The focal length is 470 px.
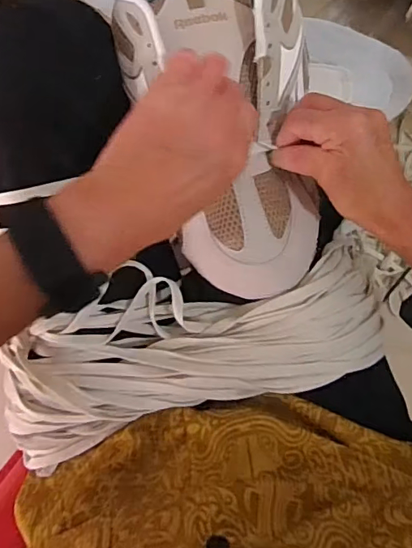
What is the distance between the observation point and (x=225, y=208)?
32.6 centimetres

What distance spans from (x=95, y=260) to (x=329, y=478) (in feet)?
0.716

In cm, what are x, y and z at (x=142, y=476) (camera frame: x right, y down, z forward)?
(-4.2, 13.5, 35.9)

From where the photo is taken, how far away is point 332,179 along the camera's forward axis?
0.950 ft

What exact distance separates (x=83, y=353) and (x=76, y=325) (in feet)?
0.082

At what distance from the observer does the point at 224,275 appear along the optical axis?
0.337m

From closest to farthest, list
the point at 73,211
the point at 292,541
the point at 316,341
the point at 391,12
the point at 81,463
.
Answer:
1. the point at 73,211
2. the point at 292,541
3. the point at 316,341
4. the point at 81,463
5. the point at 391,12

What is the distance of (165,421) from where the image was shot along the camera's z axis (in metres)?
0.376

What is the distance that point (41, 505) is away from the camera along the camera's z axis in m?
0.385

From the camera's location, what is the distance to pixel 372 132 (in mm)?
277

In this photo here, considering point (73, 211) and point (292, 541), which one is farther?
point (292, 541)

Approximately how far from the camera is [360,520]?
11.81 inches

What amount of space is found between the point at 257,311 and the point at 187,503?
0.125 meters

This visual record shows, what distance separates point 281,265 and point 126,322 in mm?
123

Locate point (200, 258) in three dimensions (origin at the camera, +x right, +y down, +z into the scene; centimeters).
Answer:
(-0.3, -1.4, 34.6)

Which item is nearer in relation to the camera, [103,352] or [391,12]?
[103,352]

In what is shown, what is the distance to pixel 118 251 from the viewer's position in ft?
0.797

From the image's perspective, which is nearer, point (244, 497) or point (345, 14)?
point (244, 497)

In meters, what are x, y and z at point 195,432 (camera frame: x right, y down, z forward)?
(-0.006, 0.107, 0.359)

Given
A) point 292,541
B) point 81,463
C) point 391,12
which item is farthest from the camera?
point 391,12

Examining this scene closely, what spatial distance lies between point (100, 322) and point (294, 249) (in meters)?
0.151

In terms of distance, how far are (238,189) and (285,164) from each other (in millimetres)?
37

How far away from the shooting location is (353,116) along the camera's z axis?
0.899 feet
